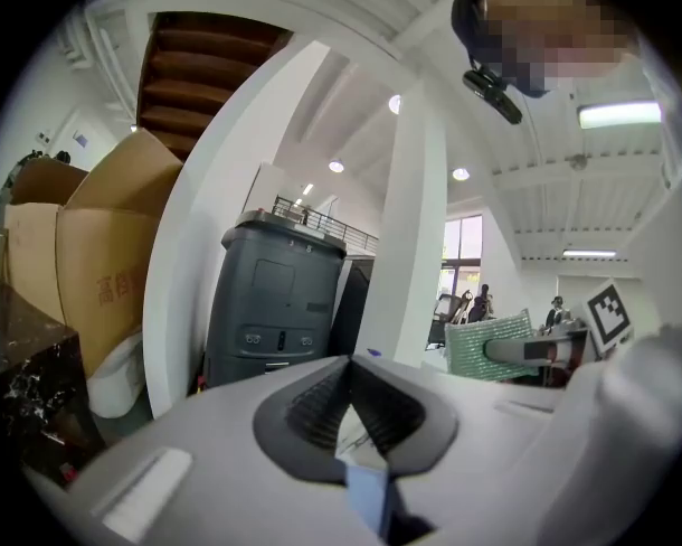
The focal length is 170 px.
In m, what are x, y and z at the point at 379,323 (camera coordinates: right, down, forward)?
(0.160, 0.212, 0.671)

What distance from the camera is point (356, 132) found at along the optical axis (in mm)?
3934

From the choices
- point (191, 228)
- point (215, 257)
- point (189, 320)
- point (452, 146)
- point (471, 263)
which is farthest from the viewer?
point (471, 263)

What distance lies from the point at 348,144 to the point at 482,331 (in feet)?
18.84

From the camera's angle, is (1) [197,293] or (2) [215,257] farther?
(2) [215,257]

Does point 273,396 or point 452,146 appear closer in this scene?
point 273,396

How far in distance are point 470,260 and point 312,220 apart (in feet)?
18.38

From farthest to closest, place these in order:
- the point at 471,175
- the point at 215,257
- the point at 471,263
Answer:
1. the point at 471,263
2. the point at 471,175
3. the point at 215,257

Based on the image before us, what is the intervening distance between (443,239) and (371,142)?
5010mm

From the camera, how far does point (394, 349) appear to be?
22.42 inches

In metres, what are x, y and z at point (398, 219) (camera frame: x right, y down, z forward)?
(0.258, -0.240, 0.715)

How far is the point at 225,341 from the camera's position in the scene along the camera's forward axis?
53.4 cm

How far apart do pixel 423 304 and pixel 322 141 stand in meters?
5.68

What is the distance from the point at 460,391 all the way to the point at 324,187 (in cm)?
590.0

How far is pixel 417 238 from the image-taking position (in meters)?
0.60

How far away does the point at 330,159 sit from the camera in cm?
491.0

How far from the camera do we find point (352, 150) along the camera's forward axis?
178.02 inches

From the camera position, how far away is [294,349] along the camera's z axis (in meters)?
0.67

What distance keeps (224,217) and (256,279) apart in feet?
1.89

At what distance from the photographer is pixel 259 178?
4.931 feet

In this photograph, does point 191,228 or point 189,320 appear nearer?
point 191,228

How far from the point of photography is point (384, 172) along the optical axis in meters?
5.06

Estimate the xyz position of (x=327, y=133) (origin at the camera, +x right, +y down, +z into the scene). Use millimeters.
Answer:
(-423, -4091, 4117)
